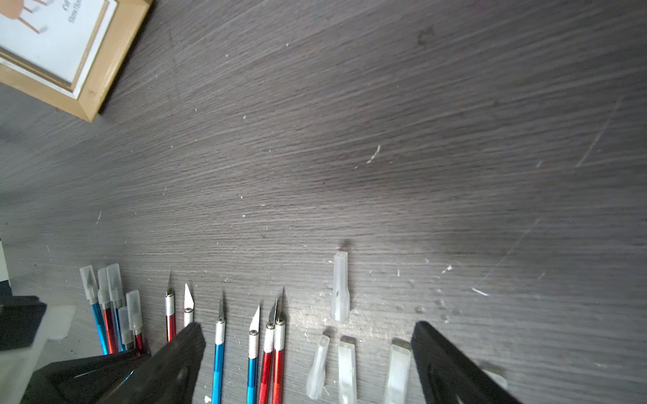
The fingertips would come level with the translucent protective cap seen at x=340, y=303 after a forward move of 41mm.
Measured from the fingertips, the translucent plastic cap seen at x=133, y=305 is 280mm away.
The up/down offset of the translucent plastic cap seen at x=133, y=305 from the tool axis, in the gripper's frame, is 132mm down.
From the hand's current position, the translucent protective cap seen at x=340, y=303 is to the right.
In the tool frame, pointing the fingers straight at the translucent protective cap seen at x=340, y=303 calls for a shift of 16mm to the right and 31mm down.
